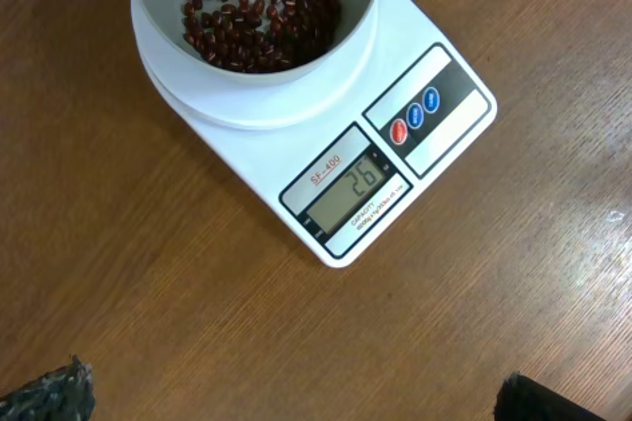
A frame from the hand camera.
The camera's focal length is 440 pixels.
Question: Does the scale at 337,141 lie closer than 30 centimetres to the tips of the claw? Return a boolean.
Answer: true

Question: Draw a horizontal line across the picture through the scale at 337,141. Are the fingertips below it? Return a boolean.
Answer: True.

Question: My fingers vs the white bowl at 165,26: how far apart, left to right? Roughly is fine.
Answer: Roughly 7 centimetres to the left.

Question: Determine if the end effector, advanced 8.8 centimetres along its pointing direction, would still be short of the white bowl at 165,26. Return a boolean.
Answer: true

